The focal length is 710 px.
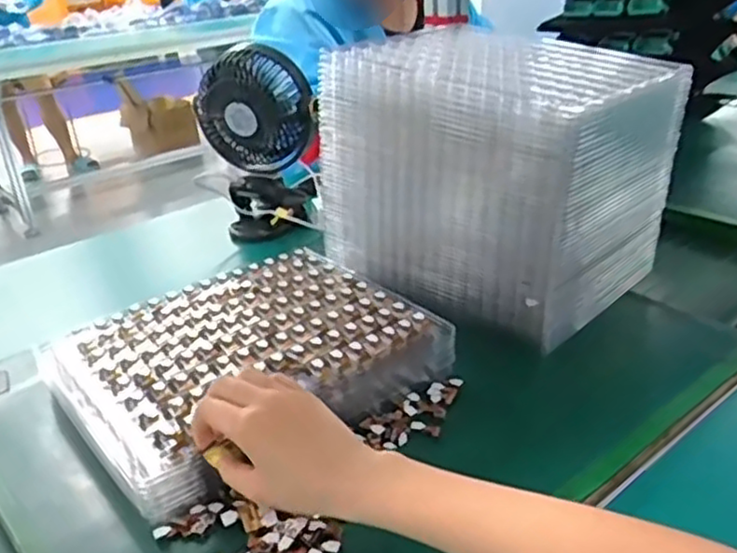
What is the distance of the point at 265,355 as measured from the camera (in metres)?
0.566

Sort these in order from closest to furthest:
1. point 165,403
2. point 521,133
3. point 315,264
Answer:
point 165,403 < point 521,133 < point 315,264

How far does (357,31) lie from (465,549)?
3.600 ft

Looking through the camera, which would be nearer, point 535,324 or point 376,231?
point 535,324

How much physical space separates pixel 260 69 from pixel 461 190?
38.2 centimetres

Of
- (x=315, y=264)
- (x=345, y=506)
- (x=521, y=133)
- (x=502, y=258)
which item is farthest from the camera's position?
(x=315, y=264)

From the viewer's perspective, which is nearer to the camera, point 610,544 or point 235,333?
point 610,544

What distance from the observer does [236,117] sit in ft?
2.985

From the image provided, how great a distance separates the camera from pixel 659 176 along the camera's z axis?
2.375 ft

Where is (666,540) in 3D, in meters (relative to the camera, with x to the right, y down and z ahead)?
(0.146, 0.130, 0.341)

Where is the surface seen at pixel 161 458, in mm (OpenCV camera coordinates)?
(-143, 126, 480)

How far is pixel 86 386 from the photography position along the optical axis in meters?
0.552

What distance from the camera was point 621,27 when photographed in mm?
1358

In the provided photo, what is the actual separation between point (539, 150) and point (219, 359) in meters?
0.307

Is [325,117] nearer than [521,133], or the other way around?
[521,133]

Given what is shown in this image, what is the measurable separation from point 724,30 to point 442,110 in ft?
3.329

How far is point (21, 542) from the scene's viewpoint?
0.473 m

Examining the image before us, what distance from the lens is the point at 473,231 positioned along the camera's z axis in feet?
2.157

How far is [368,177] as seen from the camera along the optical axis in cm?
71.4

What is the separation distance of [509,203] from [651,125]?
19.1 centimetres

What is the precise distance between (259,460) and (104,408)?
0.171 metres

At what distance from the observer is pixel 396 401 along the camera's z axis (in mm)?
579

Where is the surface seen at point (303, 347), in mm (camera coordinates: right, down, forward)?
(-53, 58, 571)
